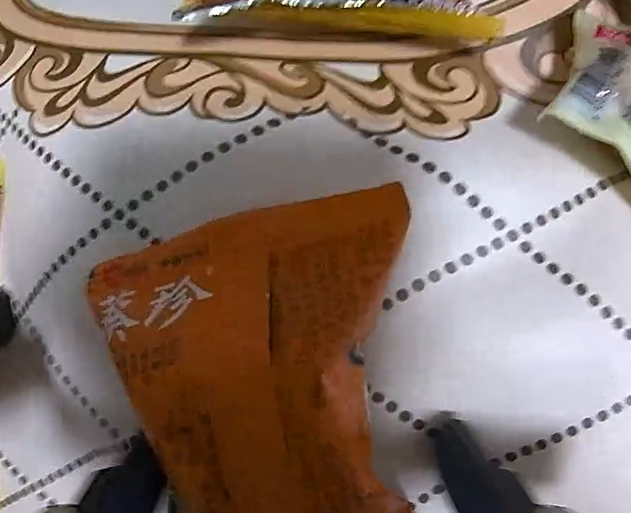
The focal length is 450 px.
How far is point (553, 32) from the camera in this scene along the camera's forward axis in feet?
0.38

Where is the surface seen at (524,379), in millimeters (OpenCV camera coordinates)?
(57, 32, 110)

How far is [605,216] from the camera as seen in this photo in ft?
0.35

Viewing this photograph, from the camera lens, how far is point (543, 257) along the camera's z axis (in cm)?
11.0

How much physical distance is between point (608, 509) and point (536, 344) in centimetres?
6.6

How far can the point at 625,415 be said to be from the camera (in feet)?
0.35

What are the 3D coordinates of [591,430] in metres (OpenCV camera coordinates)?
(0.082, 0.048, 0.108)

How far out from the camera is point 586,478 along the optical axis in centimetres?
10.8

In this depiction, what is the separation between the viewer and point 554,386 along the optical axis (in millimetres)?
109

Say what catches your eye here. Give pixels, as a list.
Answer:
- orange packet (255,383)

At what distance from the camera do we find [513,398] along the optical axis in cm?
11.0

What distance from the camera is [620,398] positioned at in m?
0.11
